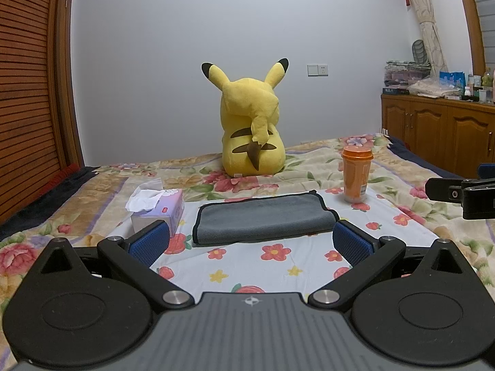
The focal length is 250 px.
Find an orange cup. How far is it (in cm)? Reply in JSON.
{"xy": [357, 157], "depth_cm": 57.4}
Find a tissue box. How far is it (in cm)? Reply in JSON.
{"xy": [169, 208], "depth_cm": 51.9}
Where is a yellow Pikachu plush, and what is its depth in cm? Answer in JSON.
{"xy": [253, 150], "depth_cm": 85.7}
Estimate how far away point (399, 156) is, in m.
1.003
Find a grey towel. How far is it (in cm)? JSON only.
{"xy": [295, 214], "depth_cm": 54.9}
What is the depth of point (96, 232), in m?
0.543
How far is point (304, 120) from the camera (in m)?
1.955
